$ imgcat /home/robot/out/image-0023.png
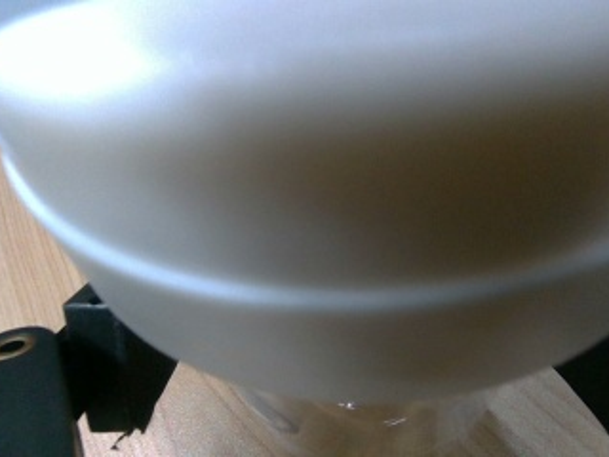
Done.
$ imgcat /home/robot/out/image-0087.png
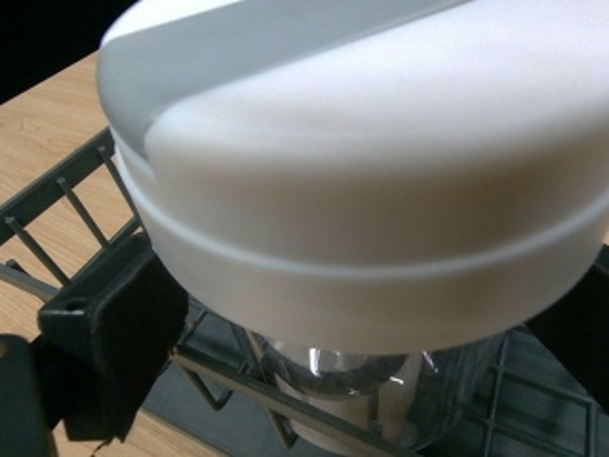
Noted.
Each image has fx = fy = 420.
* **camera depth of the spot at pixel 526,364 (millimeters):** 180
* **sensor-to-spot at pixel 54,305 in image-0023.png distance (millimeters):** 157
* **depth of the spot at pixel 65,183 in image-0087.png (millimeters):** 149
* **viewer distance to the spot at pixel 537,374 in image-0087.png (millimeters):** 177
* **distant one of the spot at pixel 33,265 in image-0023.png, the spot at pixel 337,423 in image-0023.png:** spot at pixel 33,265 in image-0023.png
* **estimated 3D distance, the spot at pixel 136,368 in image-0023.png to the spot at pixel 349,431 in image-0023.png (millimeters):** 51
